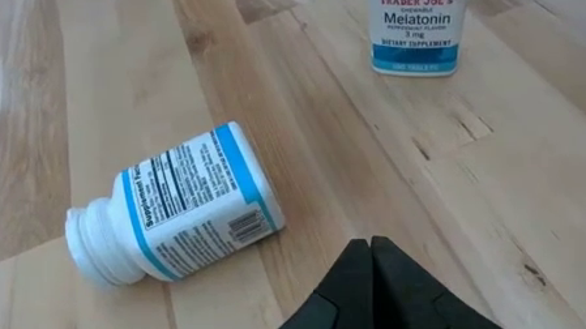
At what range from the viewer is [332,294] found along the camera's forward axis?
0.236ft

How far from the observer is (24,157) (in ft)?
0.890

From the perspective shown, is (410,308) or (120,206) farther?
(120,206)

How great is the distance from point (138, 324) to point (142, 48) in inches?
7.98

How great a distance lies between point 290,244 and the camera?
0.195 metres

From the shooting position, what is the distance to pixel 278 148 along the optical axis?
0.760ft

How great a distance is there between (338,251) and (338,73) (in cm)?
11.7

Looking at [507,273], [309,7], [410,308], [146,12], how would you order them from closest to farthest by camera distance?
[410,308]
[507,273]
[309,7]
[146,12]

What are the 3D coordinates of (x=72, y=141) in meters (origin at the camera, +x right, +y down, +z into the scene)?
(-0.134, -0.014, 0.270)

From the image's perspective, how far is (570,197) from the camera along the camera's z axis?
177mm

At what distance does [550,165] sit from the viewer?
189 millimetres

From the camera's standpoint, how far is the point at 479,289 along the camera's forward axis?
16.3 cm

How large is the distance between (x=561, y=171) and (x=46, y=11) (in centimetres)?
40.6

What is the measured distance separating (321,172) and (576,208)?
118 mm

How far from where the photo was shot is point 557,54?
0.753 ft

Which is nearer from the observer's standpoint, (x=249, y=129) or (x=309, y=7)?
(x=249, y=129)

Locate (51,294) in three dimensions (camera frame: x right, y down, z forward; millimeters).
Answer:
(-114, 62, 207)

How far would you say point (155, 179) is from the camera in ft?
0.602

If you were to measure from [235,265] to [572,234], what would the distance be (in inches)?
5.81

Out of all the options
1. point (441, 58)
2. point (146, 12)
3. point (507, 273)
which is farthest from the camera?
point (146, 12)

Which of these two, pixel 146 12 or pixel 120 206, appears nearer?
pixel 120 206

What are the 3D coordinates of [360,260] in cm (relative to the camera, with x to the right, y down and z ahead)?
(1.5, 2.0, 8.8)
